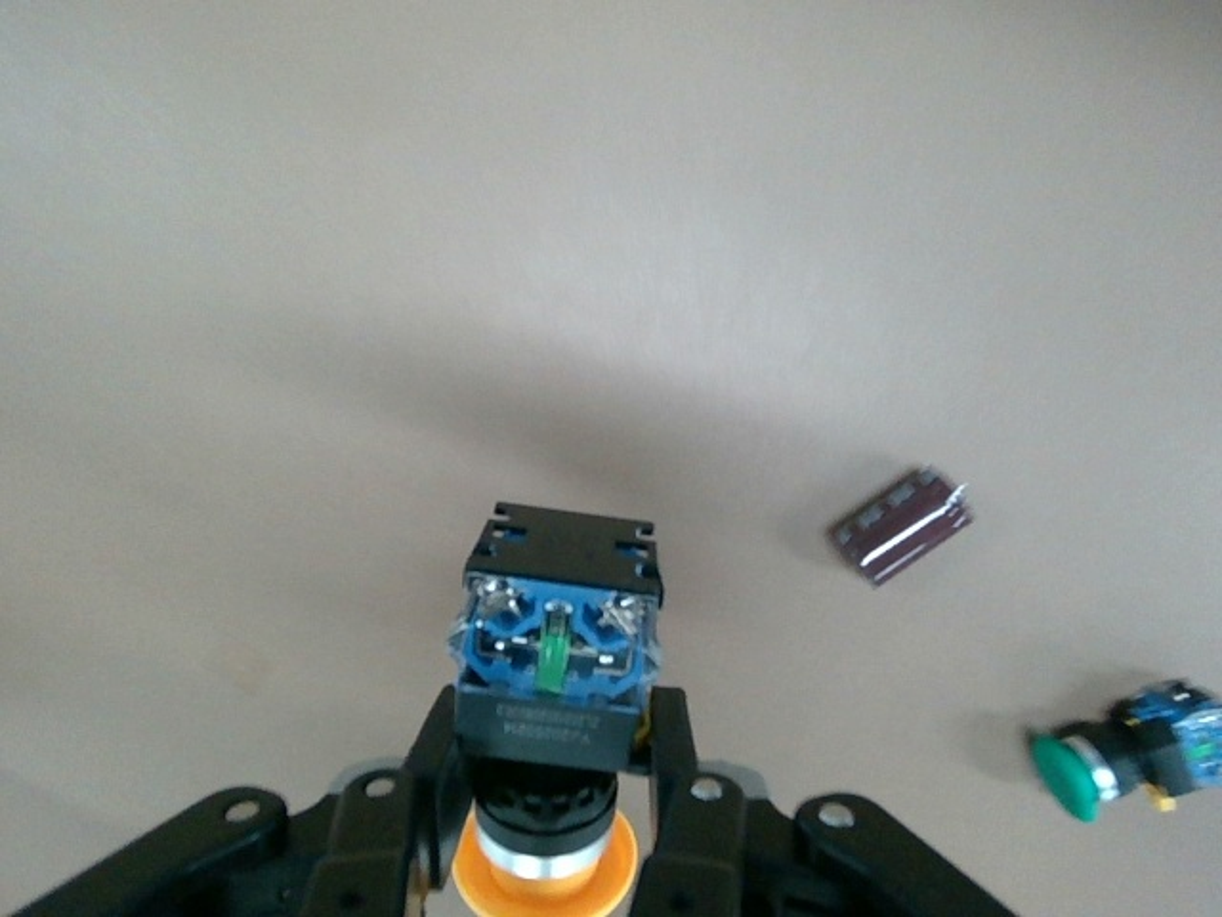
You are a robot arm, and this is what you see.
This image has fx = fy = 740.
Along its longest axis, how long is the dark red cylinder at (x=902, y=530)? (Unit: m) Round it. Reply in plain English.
Probably 0.06 m.
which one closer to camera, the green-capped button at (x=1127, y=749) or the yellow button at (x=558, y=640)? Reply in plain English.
The yellow button is nearer the lens.
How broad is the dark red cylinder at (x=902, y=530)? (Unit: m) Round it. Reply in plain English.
roughly 0.03 m
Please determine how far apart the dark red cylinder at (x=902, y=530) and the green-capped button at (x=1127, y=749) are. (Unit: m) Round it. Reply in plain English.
They're about 0.15 m apart.
